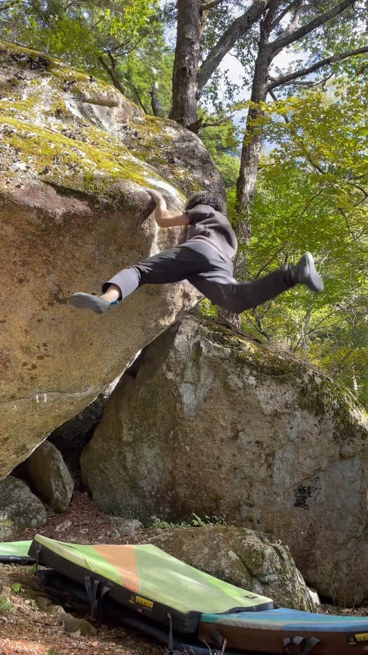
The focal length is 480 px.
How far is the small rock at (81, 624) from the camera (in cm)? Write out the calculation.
Edges: (62, 622), (96, 633)
Real span ≈ 31.1 cm
Span in the image = √((96 − 62)² + (633 − 622)²) = 36 px
Distance from the camera = focal length × real span ÷ span in the image = 480 × 31.1 ÷ 36 = 414.7 cm
